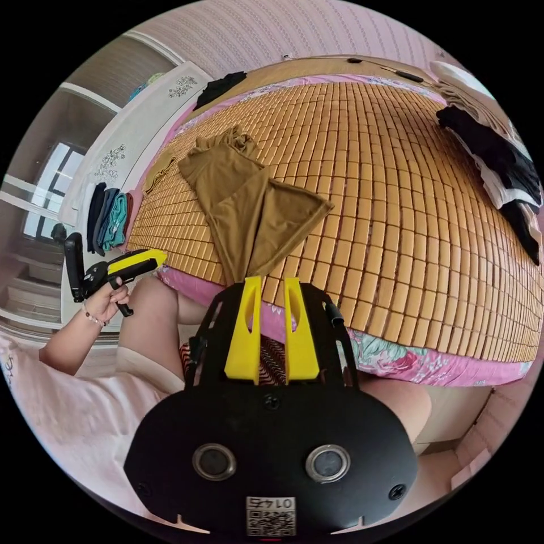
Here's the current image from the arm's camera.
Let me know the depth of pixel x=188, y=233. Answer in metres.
about 0.376 m

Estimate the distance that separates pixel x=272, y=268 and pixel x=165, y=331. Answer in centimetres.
about 32.4 cm

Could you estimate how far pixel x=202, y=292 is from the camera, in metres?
about 0.343 m

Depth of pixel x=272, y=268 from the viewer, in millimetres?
about 254 mm

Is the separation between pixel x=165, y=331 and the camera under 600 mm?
yes

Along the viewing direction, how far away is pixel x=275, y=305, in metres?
about 0.247 m

